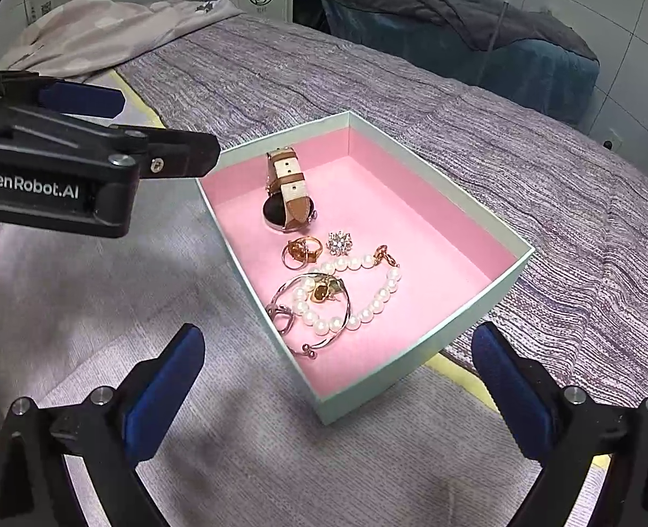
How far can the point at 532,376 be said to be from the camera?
0.236 ft

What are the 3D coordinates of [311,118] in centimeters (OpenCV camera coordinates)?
(-1.6, -16.8, 36.1)

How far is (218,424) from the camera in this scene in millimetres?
163

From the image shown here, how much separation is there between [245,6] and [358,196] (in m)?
1.491

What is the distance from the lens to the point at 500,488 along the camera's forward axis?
0.128 m

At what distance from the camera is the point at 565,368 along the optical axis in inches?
6.47

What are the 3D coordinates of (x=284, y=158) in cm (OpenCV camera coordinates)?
(-2.8, -7.1, 21.7)

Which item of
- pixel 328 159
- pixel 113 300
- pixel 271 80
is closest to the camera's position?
pixel 113 300

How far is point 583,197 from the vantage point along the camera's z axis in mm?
270

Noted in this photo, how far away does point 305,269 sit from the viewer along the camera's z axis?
232 millimetres

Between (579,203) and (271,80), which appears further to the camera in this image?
(271,80)

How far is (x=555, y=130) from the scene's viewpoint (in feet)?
1.131

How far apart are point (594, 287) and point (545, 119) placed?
30.0cm

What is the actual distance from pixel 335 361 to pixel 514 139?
1.082 feet

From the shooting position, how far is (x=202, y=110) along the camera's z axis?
358 mm

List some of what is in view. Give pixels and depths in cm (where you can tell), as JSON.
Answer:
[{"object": "box", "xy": [445, 194], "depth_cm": 22.1}, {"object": "silver bangle", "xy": [310, 313]}, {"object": "pearl bracelet", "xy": [364, 291]}, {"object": "watch", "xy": [289, 199], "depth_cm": 21.6}]

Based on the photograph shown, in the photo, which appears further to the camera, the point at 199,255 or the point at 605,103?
the point at 605,103

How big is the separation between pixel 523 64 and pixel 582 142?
536 mm
